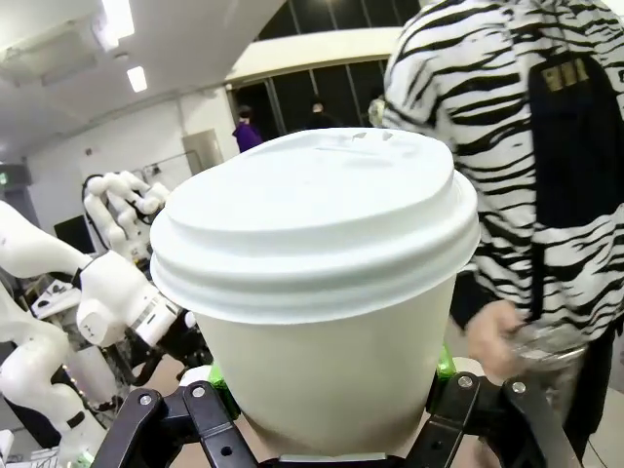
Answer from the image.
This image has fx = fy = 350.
Query: Say the depth of the spot at (187, 58). Give it in feet. Format: JSON
Result: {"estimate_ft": 12.0}
Query: What is the depth value of the spot at (227, 119), in feet? Format: JSON
Result: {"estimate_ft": 18.7}
Query: What's the distance between the spot at (149, 334) and the spot at (187, 58), in feet? Format: JSON
Result: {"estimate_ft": 13.4}
Query: how far between the spot at (193, 132) and the spot at (35, 169)
Give it in feet. Format: JSON
Result: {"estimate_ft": 9.8}
